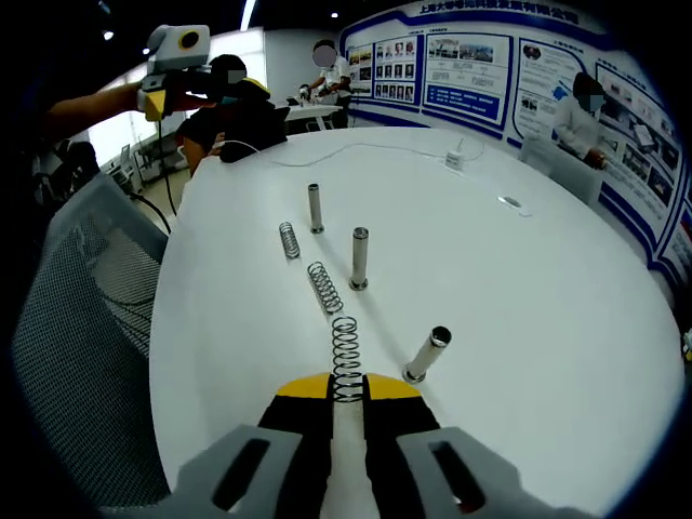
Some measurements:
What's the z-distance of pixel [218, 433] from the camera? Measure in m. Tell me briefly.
Estimated at 0.106 m.
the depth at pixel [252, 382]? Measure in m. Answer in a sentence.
That's 0.138 m.
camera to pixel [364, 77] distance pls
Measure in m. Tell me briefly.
Somewhere near 2.891 m.
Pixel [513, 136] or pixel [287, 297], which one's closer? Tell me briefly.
Going with pixel [287, 297].
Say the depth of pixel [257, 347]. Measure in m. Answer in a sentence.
I'd say 0.159 m.
